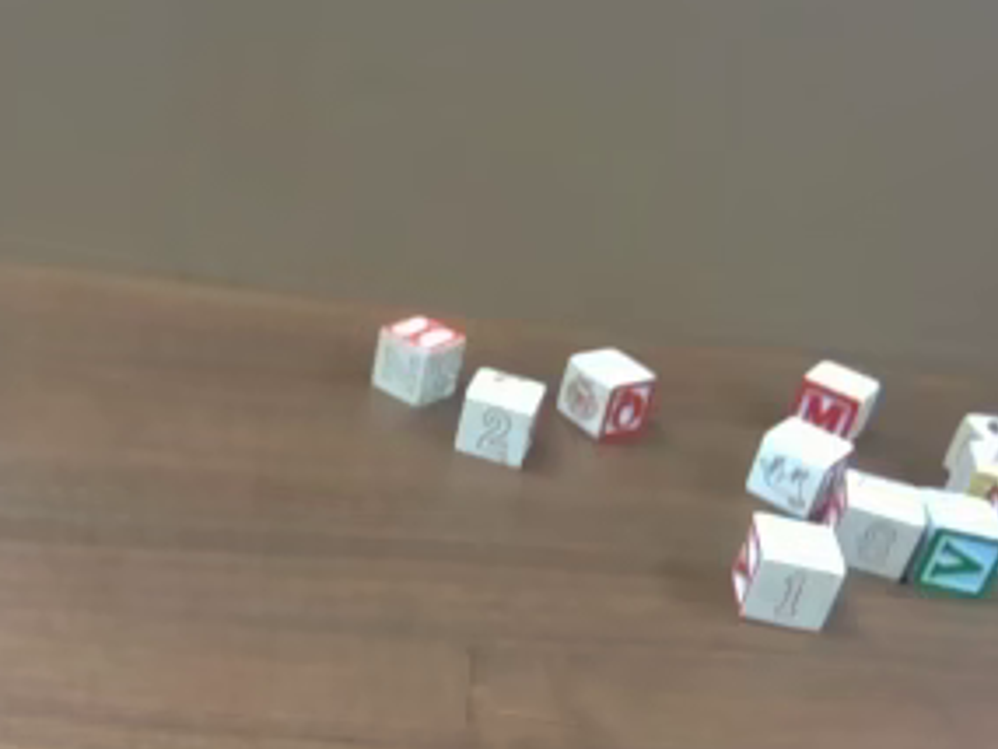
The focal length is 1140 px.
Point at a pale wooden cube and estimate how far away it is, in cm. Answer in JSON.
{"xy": [786, 561], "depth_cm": 40.9}
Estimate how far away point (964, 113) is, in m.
0.585
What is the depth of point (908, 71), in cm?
57.2
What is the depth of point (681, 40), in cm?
56.3
